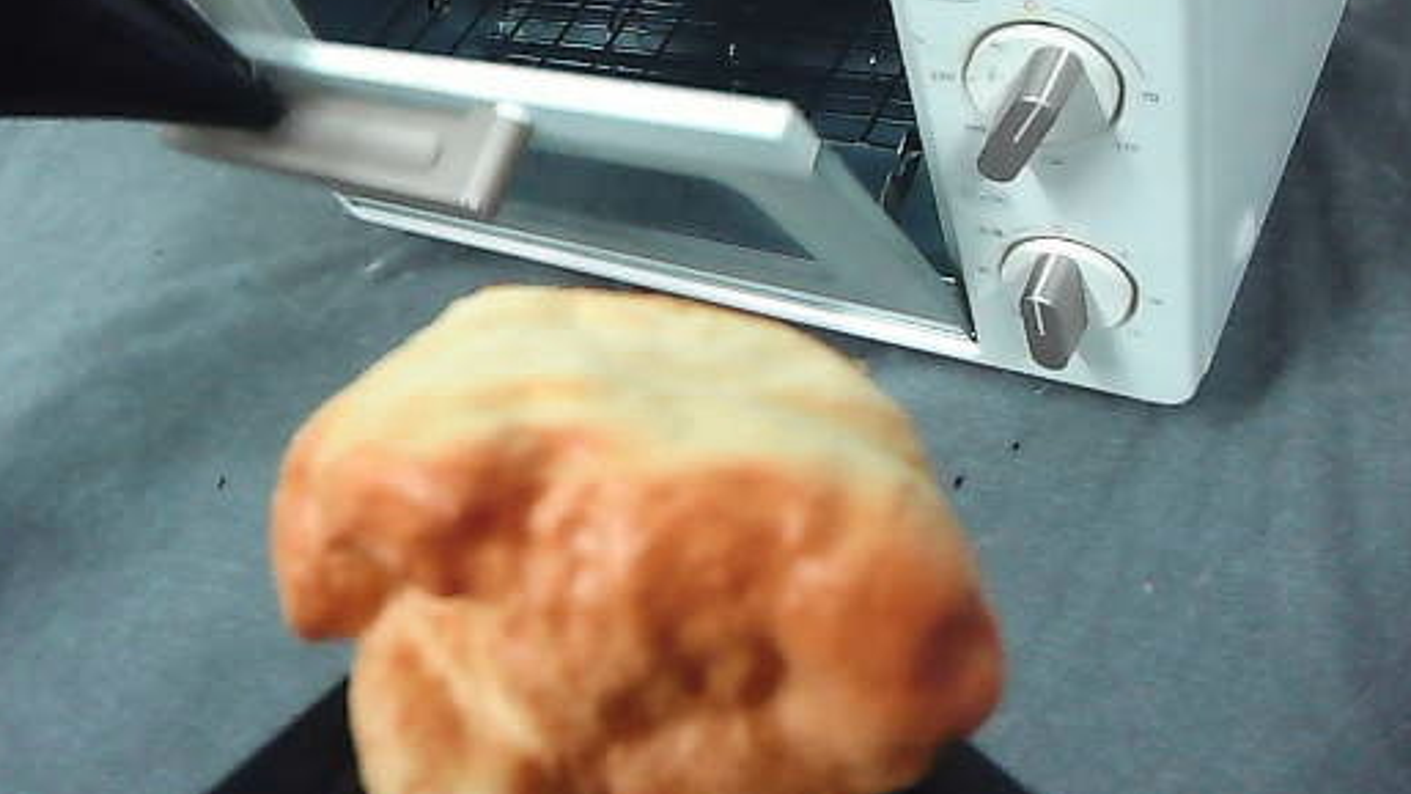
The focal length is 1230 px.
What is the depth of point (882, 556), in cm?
8.0
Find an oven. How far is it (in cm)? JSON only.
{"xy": [1187, 105], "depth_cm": 27.7}
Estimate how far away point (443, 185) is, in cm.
36.2
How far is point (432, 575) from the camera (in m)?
0.080
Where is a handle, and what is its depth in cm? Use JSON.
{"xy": [640, 116], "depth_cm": 33.5}
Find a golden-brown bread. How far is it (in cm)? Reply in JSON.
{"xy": [640, 600], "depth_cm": 7.7}
